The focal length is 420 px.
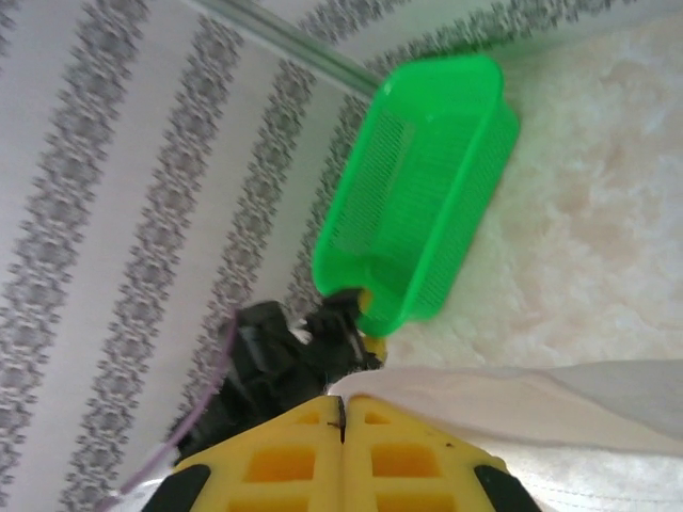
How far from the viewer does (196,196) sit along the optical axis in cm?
65.9

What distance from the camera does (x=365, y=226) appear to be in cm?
73.8

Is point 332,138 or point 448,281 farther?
point 332,138

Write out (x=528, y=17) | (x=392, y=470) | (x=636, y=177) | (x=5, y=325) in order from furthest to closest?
(x=5, y=325)
(x=528, y=17)
(x=636, y=177)
(x=392, y=470)

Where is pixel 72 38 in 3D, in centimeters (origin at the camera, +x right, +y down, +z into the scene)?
(-35.5, -29.2, 54.6)

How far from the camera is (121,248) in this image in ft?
2.013

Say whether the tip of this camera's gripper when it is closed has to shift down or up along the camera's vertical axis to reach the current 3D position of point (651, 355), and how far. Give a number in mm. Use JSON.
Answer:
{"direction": "down", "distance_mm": 49}

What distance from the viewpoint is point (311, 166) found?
0.751 meters

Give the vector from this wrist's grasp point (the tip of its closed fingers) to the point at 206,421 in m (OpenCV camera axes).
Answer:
(-0.126, 0.115, 0.295)

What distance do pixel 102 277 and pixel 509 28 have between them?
25.48 inches

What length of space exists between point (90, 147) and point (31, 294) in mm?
216

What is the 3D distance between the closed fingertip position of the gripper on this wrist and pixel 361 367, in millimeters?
401

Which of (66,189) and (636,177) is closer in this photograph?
(636,177)

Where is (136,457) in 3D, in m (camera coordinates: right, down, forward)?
(-0.331, 0.316, 0.669)

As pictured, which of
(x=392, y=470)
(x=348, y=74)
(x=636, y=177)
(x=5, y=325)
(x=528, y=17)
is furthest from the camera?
(x=348, y=74)

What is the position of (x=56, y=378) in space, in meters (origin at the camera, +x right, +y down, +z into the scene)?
(-0.409, 0.168, 0.594)

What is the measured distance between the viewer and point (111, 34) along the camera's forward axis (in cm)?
56.8

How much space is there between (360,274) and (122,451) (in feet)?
1.546

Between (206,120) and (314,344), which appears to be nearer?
(314,344)

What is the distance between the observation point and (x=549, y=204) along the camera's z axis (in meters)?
0.486

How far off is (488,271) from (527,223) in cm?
7.6

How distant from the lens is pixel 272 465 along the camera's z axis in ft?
0.236

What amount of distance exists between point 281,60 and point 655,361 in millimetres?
654

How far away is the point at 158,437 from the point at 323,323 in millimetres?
406

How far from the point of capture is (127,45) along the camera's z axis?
58.0cm

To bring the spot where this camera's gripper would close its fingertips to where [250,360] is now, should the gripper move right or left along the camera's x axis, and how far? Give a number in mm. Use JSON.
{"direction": "left", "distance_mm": 86}

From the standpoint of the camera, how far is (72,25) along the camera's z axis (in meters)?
0.544
